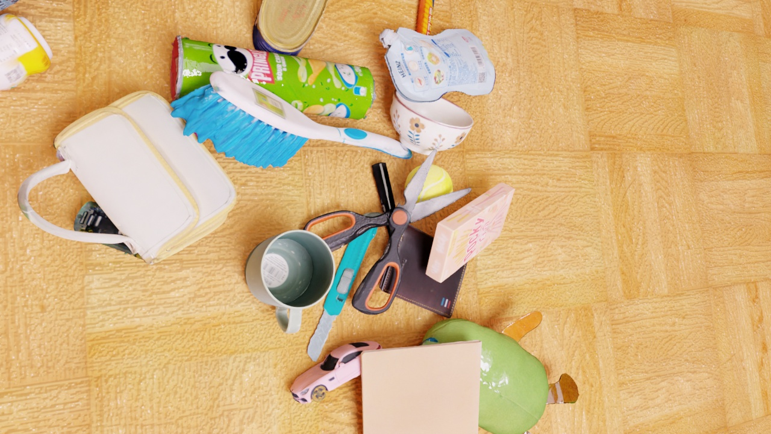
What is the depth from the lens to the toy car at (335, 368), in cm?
67.0
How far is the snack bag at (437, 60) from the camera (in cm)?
76.2
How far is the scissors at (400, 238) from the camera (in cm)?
69.9
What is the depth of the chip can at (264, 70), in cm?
66.4
